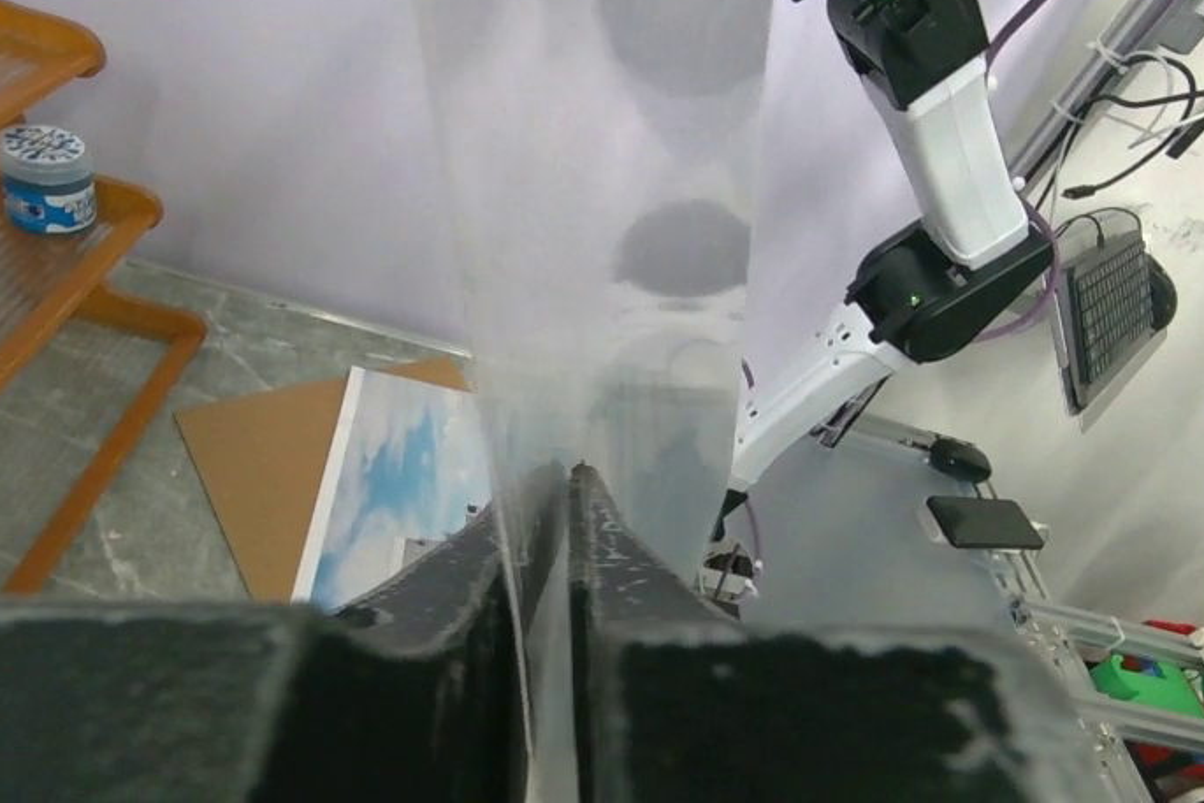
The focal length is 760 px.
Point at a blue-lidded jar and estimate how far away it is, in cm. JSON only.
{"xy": [44, 166], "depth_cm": 60.1}
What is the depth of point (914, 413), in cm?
120.8
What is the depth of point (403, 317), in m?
0.966
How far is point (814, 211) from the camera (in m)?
0.865
